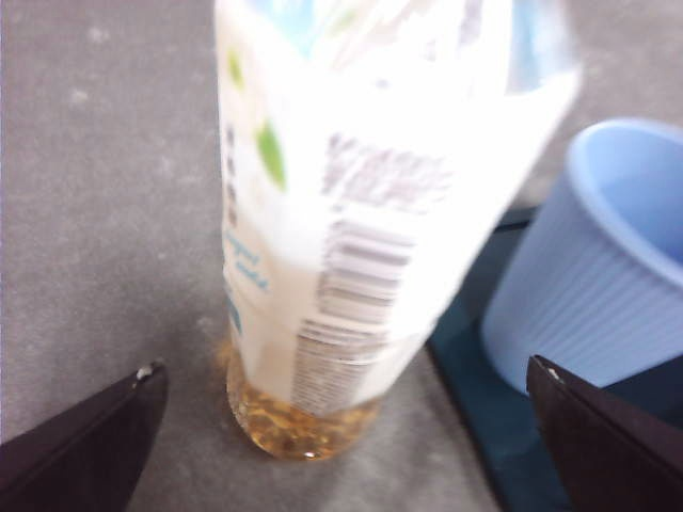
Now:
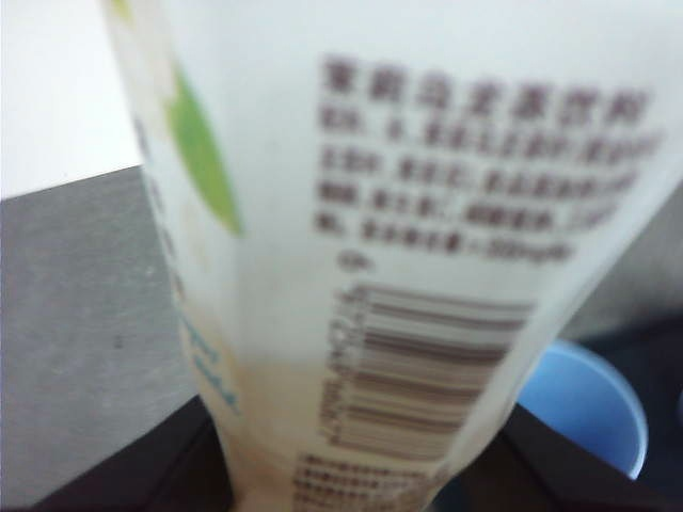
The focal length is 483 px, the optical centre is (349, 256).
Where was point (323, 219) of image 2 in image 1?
moved
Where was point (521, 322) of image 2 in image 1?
moved
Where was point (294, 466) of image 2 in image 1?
moved
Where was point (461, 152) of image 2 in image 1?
moved
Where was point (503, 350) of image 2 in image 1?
moved
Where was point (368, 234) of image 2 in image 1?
moved
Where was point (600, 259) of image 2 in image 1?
moved
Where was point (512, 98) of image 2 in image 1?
moved
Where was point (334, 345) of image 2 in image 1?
moved
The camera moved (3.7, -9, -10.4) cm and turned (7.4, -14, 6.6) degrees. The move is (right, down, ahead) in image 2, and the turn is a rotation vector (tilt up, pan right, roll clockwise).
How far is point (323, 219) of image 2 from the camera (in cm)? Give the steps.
Same point in image 1: it moved, so can't triangulate
Depth by eye ≈ 4.5 cm
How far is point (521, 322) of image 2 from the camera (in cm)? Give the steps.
Same point in image 1: it moved, so can't triangulate
Depth by eye ≈ 5.1 cm
